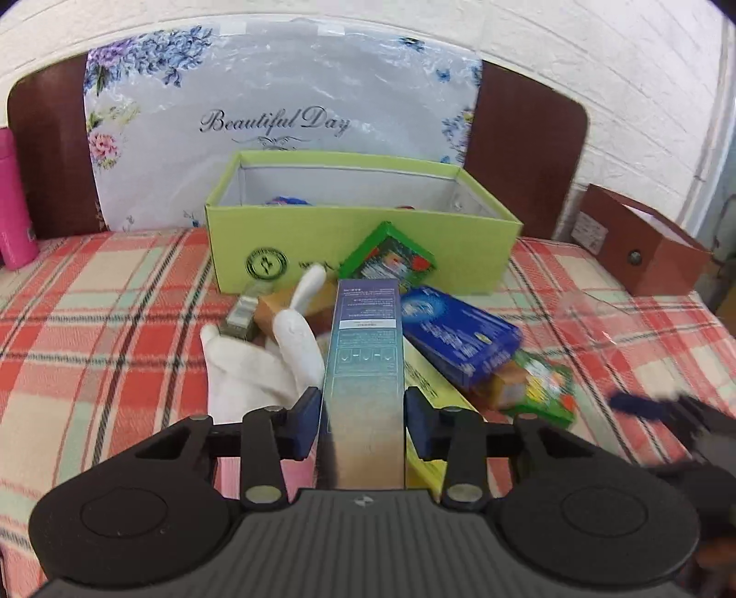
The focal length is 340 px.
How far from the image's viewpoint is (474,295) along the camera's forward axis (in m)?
0.343

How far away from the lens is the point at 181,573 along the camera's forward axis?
34 mm

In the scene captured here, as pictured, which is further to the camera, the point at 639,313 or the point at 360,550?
the point at 639,313

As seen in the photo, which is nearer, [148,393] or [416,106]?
[148,393]

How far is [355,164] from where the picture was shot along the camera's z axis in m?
0.377

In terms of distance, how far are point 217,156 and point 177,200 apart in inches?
3.05

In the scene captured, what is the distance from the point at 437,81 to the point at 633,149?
433 mm

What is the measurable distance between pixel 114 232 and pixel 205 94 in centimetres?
21.6

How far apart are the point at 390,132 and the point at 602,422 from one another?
1.250 ft

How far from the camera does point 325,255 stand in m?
0.279

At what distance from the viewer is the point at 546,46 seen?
0.316m

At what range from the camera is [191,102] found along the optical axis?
0.957 feet

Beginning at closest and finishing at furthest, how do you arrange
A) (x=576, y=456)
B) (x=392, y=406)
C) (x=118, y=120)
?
(x=576, y=456) < (x=392, y=406) < (x=118, y=120)

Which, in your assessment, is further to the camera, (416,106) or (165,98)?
(416,106)

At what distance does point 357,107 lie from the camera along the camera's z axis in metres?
0.338

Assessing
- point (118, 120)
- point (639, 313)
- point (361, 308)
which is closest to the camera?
point (361, 308)

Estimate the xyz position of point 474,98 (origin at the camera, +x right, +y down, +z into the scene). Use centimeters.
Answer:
(13.8, -26.4, 34.7)

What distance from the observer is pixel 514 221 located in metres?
0.293

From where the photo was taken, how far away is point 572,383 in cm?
24.5

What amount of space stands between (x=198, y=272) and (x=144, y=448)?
274 millimetres

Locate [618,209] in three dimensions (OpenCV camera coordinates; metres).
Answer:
(0.398, -0.160, 0.404)

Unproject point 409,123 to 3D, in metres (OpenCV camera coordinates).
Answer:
(0.055, -0.223, 0.360)

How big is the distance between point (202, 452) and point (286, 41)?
38.1 cm
